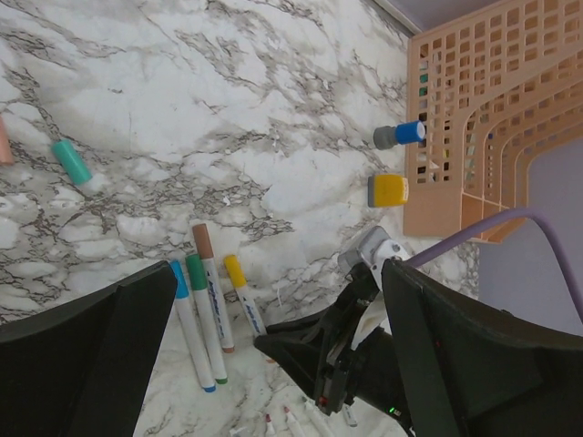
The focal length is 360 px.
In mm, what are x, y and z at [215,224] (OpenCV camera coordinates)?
(-73, 1, 330)

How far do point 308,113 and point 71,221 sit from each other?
27.0 cm

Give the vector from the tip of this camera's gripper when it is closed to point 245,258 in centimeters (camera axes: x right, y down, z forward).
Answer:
(-4.1, 1.6, 20.4)

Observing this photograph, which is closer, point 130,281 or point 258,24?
point 130,281

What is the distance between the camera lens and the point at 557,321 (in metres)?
0.68

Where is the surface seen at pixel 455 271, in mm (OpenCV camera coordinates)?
(313, 94, 690)

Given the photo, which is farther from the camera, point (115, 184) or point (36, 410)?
point (115, 184)

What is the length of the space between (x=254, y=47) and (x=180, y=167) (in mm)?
152

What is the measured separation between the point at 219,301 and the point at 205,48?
0.23 m

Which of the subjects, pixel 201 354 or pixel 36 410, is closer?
pixel 36 410

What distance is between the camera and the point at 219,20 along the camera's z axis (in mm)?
334

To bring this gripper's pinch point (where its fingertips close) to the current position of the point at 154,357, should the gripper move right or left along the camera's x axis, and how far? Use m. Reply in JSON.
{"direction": "left", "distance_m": 0.044}

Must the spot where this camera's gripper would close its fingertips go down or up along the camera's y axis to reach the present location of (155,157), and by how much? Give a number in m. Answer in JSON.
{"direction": "up", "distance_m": 0.072}

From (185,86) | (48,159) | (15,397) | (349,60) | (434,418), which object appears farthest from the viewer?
(349,60)

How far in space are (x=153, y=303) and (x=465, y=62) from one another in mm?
545

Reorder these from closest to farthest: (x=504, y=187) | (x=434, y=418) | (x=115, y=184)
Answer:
(x=434, y=418), (x=115, y=184), (x=504, y=187)

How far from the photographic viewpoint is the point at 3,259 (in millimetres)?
225

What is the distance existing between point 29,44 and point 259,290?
268 mm

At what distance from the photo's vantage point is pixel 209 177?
0.33 m

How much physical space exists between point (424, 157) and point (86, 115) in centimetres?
45.2

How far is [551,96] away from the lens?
0.54 metres

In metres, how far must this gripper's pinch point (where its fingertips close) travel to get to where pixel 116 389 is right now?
0.07

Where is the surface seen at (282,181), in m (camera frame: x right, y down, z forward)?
(-0.013, -0.045, 0.387)

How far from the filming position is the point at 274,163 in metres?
0.38

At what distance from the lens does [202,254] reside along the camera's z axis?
31.5 cm

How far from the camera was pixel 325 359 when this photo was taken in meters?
0.28

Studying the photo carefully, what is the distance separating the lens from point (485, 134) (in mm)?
551
